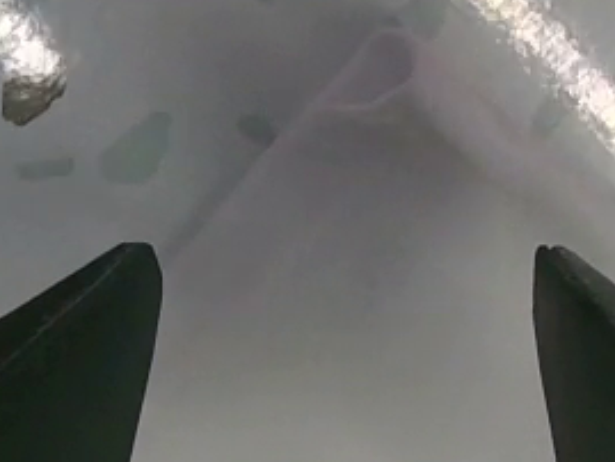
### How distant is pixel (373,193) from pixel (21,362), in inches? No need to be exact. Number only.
4

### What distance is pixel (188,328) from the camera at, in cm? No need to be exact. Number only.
18

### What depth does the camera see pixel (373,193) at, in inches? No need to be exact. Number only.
7

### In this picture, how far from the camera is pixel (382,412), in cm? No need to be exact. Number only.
19

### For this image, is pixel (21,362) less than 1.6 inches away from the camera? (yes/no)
No.

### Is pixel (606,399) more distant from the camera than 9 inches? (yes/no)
No.

